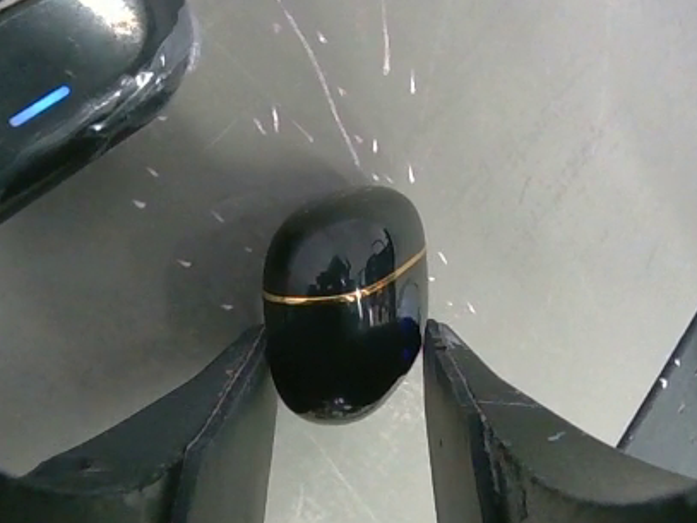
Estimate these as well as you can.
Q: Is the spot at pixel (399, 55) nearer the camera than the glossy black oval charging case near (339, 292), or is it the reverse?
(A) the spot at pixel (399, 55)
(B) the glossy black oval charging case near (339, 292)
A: (B) the glossy black oval charging case near (339, 292)
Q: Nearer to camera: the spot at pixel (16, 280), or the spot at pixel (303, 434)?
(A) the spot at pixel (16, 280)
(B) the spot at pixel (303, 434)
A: (A) the spot at pixel (16, 280)
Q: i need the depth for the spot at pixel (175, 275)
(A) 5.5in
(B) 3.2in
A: (A) 5.5in
